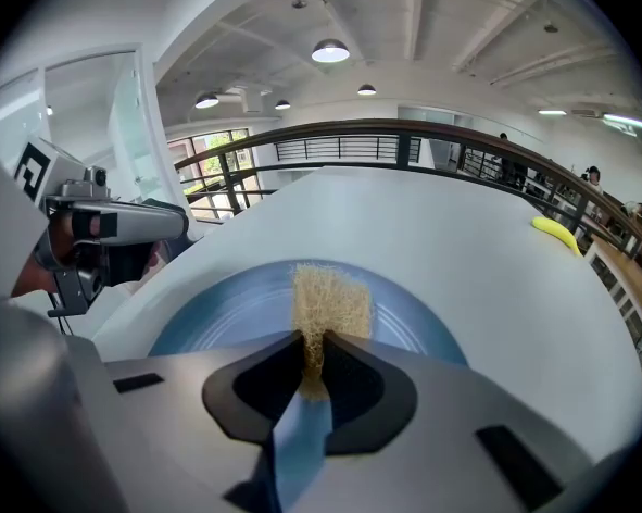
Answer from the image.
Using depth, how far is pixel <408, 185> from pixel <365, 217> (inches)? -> 12.4 inches
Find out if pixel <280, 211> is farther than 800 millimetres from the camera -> no
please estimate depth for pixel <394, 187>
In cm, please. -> 47.2 centimetres
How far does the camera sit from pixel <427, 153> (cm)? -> 408.7 centimetres
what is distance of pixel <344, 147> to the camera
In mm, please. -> 6103 millimetres
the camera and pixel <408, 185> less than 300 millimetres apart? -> no
